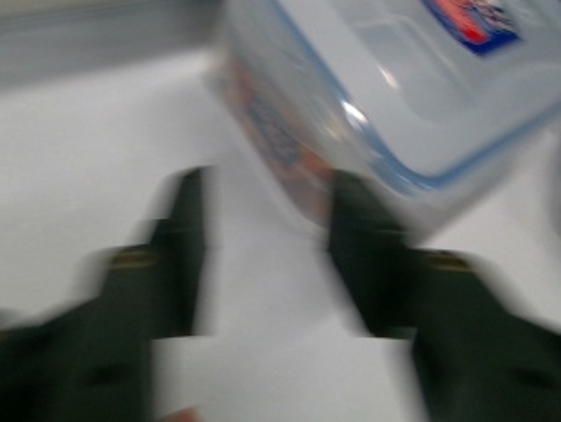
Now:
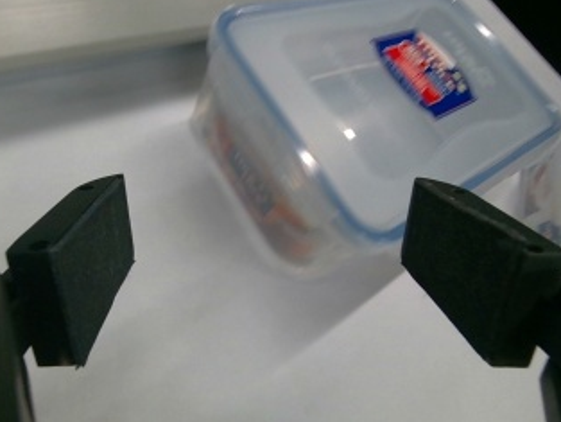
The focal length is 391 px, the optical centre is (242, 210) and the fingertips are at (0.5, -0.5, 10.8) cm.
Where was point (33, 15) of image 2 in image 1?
out of view
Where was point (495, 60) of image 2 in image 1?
[542, 1]
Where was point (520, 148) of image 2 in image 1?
out of view
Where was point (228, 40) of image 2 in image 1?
out of view
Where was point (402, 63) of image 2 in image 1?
[444, 2]
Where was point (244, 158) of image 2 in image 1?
[267, 109]
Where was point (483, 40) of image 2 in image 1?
out of view
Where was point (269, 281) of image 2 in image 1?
[293, 242]
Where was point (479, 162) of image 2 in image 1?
[527, 107]
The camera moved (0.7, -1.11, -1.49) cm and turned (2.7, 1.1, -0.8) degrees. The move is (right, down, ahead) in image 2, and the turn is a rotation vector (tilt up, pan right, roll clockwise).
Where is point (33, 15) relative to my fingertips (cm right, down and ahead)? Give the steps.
Match in image 1: out of view, so can't triangulate
Depth by eye: about 19.9 cm
Right of the camera: about -10.8 cm
Down from the camera: about -10.1 cm
From the fingertips = (right, down, depth) - fingertips = (-10.8, -10.1, 19.9) - (0.5, -0.5, 10.8) = (-11.3, -9.6, 9.1) cm
Would closing now pinch that exact spot? no
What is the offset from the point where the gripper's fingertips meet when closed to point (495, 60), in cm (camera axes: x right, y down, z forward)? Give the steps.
Match in image 1: (542, 1)
Lens distortion: small
With the camera's turn undone = (542, 1) rotated by (-2.7, -1.1, 0.8) degrees = (526, 31)
Parallax in x = 526 - 495 = 31 px
Pixels from centre = 526 - 242 = 284 px
Depth = (focal length * move right - pixels from centre * move ahead) / parallax = (391 * 0.7 - 284 * (-1.49)) / 31 = (273.7 - (-423.16)) / 31 = 696.86 / 31 = 22.5 cm
Right of the camera: about 14.8 cm
Down from the camera: about -8.8 cm
From the fingertips = (right, down, depth) - fingertips = (14.8, -8.8, 22.5) - (0.5, -0.5, 10.8) = (14.3, -8.3, 11.7) cm
Would closing now pinch that exact spot? no
